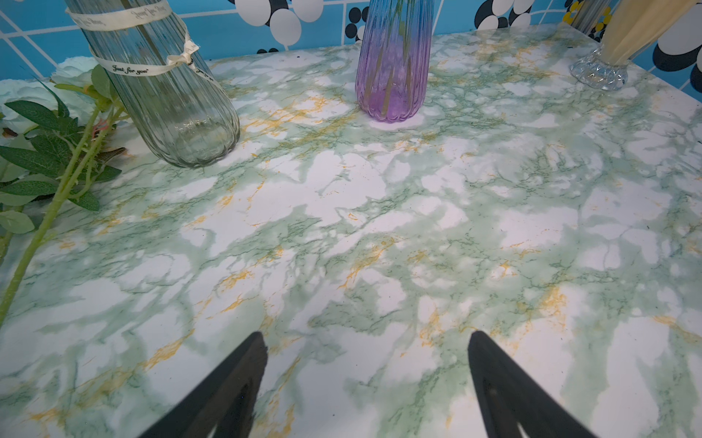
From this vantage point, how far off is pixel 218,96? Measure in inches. 11.3 in.
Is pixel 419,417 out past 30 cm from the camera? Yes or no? No.
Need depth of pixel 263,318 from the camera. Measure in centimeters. 21.7 cm.
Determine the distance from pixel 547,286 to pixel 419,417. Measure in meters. 0.171 m.
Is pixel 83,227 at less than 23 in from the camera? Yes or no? Yes.
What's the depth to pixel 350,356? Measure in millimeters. 205 mm.
